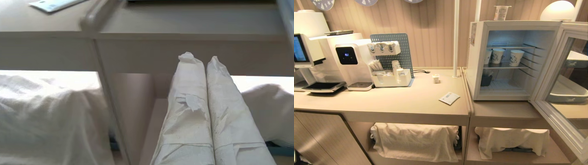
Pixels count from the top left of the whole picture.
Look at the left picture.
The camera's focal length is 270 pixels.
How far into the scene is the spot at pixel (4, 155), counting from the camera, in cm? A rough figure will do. about 99 centimeters
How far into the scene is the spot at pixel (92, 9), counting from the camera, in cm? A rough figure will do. about 56 centimeters
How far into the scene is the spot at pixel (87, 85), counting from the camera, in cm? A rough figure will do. about 87 centimeters
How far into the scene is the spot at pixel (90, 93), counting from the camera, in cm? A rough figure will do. about 86 centimeters
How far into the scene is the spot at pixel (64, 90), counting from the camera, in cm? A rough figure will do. about 89 centimeters
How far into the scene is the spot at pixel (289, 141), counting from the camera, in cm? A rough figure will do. about 78 centimeters
